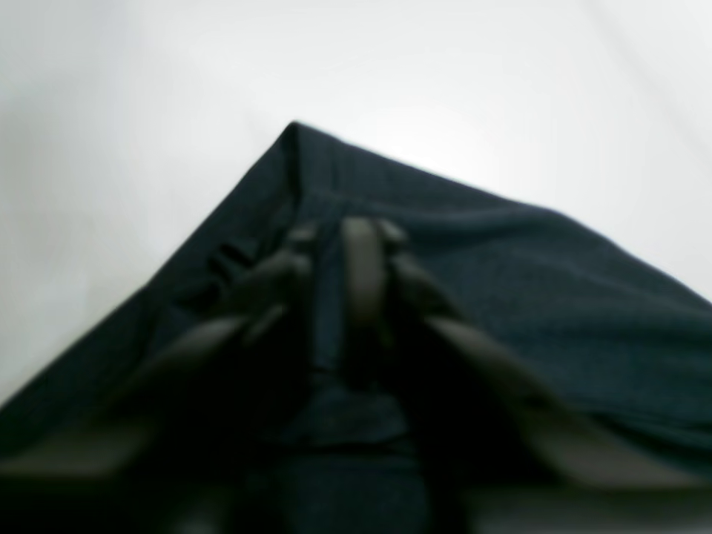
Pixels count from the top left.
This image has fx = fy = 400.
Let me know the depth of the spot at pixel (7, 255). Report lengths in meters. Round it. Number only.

0.14

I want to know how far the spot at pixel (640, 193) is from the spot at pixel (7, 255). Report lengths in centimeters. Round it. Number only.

29

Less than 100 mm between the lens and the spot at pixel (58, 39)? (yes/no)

no

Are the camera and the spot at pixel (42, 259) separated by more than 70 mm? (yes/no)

yes

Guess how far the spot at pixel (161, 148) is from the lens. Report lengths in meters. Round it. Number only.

0.16

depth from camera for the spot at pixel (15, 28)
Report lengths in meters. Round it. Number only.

0.16

